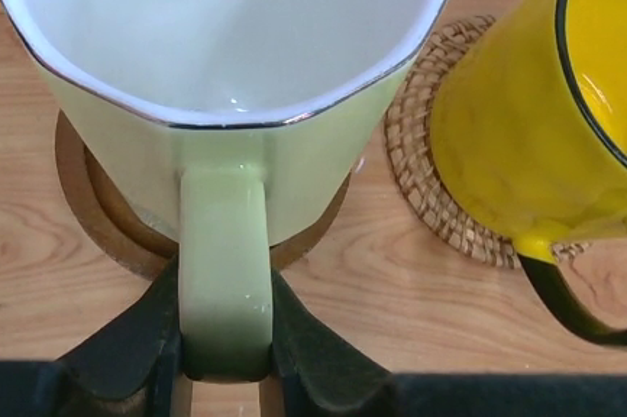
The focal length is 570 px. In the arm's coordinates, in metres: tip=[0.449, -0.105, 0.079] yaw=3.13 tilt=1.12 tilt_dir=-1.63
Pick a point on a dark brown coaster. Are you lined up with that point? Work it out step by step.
Dark brown coaster: pixel (110, 222)
Spot straight below the gripper: (227, 275)
Gap right in the picture: about -0.038 m
Gap up in the picture: about 0.025 m
Picture right, in the arm's axes = (cos(yaw), sin(yaw)) = (cos(3.13), sin(3.13)) = (-1.000, 0.012)
Picture up, in the arm's axes = (-sin(yaw), cos(yaw)) = (-0.012, -1.000)
Move = gap right * picture right + gap up * picture up = -0.038 * (-1.000, 0.012) + 0.025 * (-0.012, -1.000) = (0.038, -0.025) m
Target = tip + move = (0.449, -0.105) + (0.038, -0.025) = (0.487, -0.130) m
Length of the move = sqrt(0.038^2 + (-0.025)^2) = 0.045 m
Lined up (within 0.02 m)? 0.045 >= 0.02, so no
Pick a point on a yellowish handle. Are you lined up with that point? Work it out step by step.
Yellowish handle: pixel (226, 280)
Spot straight below the gripper: (227, 275)
Gap right in the picture: about -0.004 m
Gap up in the picture: about -0.006 m
Picture right, in the arm's axes = (cos(yaw), sin(yaw)) = (cos(3.13), sin(3.13)) = (-1.000, 0.012)
Picture up, in the arm's axes = (-sin(yaw), cos(yaw)) = (-0.012, -1.000)
Move = gap right * picture right + gap up * picture up = -0.004 * (-1.000, 0.012) + (-0.006) * (-0.012, -1.000) = (0.004, 0.006) m
Target = tip + move = (0.449, -0.105) + (0.004, 0.006) = (0.453, -0.099) m
Length of the move = sqrt(0.004^2 + 0.006^2) = 0.007 m
Lined up (within 0.02 m)? 0.007 < 0.02, so yes
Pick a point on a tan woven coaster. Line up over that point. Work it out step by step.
Tan woven coaster: pixel (406, 126)
Spot straight below the gripper: (227, 275)
Gap right in the picture: about 0.074 m
Gap up in the picture: about 0.068 m
Picture right, in the arm's axes = (cos(yaw), sin(yaw)) = (cos(3.13), sin(3.13)) = (-1.000, 0.012)
Picture up, in the arm's axes = (-sin(yaw), cos(yaw)) = (-0.012, -1.000)
Move = gap right * picture right + gap up * picture up = 0.074 * (-1.000, 0.012) + 0.068 * (-0.012, -1.000) = (-0.075, -0.067) m
Target = tip + move = (0.449, -0.105) + (-0.075, -0.067) = (0.374, -0.172) m
Length of the move = sqrt((-0.075)^2 + (-0.067)^2) = 0.101 m
Lined up before moving (within 0.02 m)? 0.101 >= 0.02, so no
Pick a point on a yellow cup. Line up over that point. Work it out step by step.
Yellow cup: pixel (558, 128)
Spot straight below the gripper: (227, 275)
Gap right in the picture: about 0.084 m
Gap up in the picture: about 0.039 m
Picture right, in the arm's axes = (cos(yaw), sin(yaw)) = (cos(3.13), sin(3.13)) = (-1.000, 0.012)
Picture up, in the arm's axes = (-sin(yaw), cos(yaw)) = (-0.012, -1.000)
Move = gap right * picture right + gap up * picture up = 0.084 * (-1.000, 0.012) + 0.039 * (-0.012, -1.000) = (-0.084, -0.038) m
Target = tip + move = (0.449, -0.105) + (-0.084, -0.038) = (0.365, -0.143) m
Length of the move = sqrt((-0.084)^2 + (-0.038)^2) = 0.092 m
Lined up before moving (within 0.02 m)? 0.092 >= 0.02, so no
